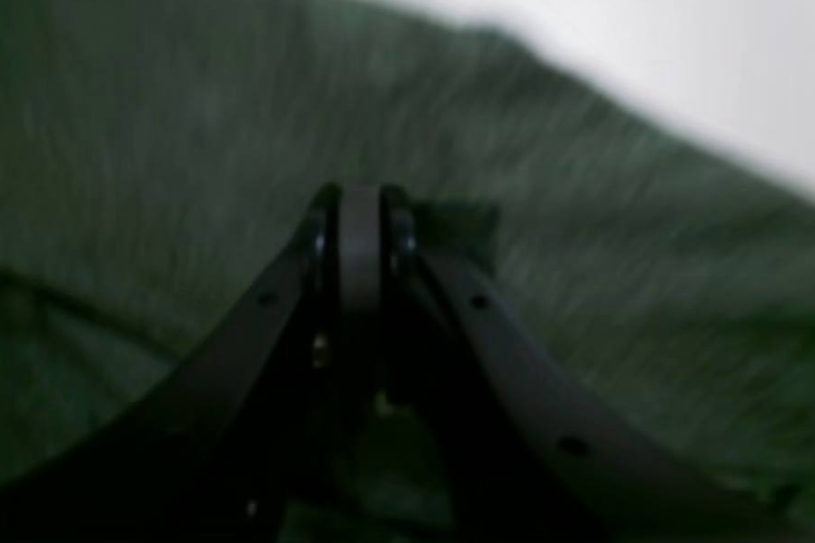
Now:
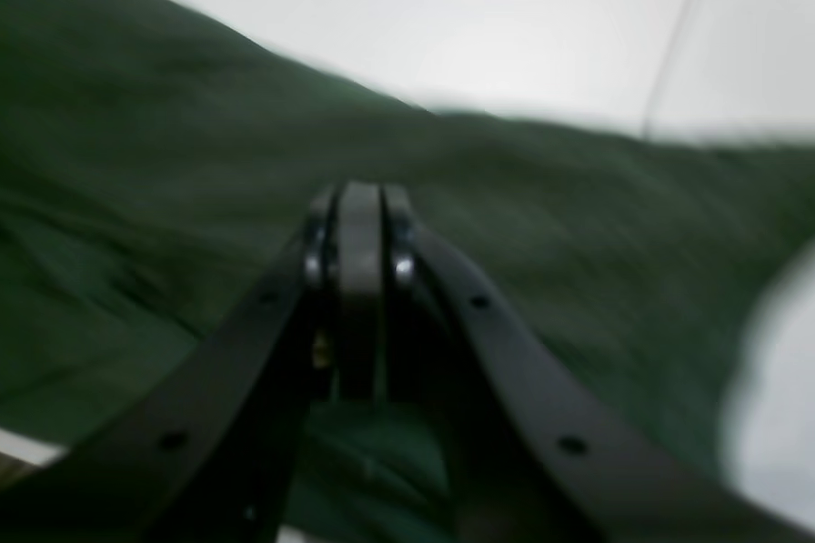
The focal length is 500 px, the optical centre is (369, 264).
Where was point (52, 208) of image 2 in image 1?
out of view
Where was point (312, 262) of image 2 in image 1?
on the gripper
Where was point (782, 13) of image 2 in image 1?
out of view
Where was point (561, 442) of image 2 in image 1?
on the gripper
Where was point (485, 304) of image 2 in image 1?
on the gripper
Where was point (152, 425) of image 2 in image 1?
on the gripper
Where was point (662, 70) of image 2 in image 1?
out of view
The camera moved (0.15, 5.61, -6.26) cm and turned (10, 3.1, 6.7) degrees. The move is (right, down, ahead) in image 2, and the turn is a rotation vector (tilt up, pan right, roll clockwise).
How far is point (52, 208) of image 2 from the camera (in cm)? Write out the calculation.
In image 1: out of view, so can't triangulate
Estimated depth ~ 19.5 cm
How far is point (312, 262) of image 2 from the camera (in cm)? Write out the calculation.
In image 1: it moves with the camera, so can't triangulate
Estimated depth ~ 9.1 cm
